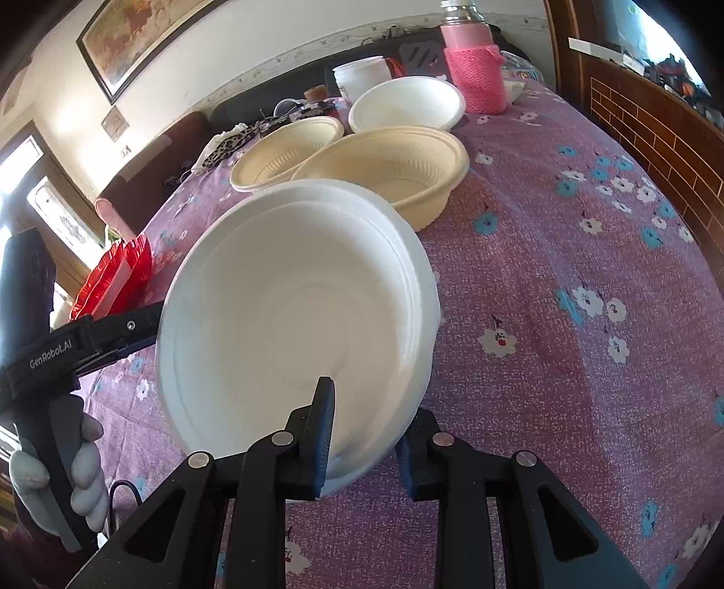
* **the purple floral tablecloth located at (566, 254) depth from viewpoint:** 0.151 m
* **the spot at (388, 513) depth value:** 0.109 m
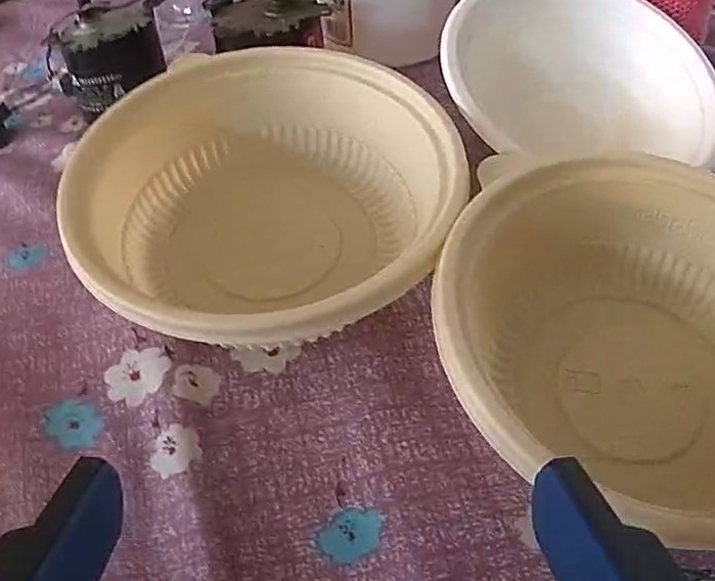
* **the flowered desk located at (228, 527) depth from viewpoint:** 0.177 m
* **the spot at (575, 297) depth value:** 0.221 m
